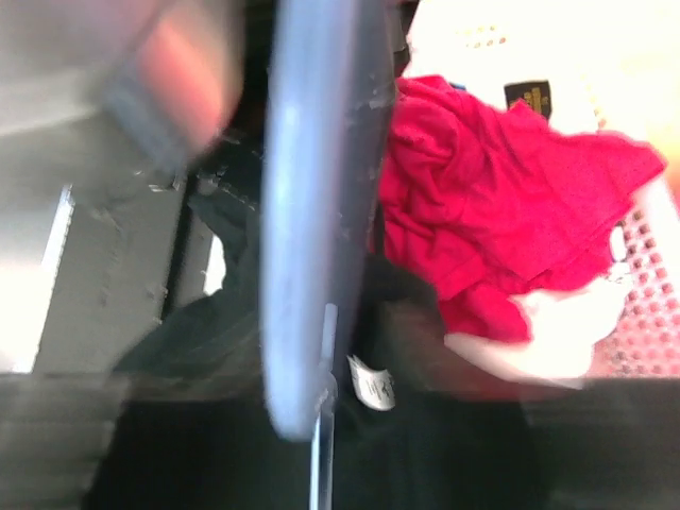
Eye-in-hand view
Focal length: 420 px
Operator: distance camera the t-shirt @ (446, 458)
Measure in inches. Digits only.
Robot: 2.3
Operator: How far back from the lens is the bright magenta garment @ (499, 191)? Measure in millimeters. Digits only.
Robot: 323
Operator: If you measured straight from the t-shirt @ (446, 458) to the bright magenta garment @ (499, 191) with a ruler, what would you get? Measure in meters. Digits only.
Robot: 0.296
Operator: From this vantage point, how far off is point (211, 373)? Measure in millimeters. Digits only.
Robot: 81
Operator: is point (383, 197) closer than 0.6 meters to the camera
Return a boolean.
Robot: true
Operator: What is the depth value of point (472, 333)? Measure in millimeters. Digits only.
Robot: 324
